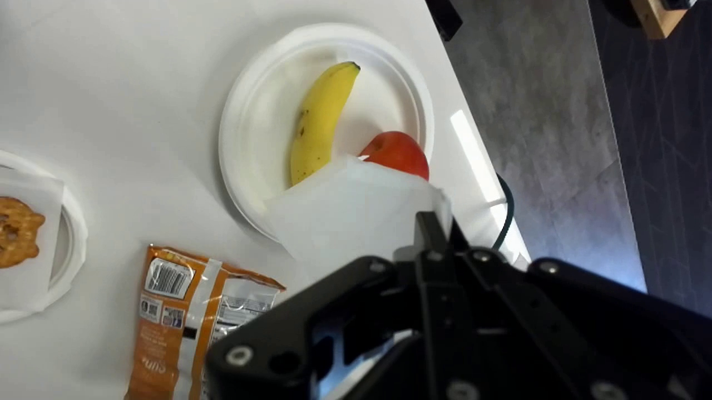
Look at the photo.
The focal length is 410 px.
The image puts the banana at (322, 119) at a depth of 38 cm.
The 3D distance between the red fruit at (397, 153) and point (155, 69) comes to 22 cm.
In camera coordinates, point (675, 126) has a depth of 202 cm.
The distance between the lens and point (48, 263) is 34 cm.
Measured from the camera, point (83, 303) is 38 cm away.
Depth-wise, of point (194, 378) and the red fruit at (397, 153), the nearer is point (194, 378).
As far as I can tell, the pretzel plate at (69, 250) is 35 cm from the camera.
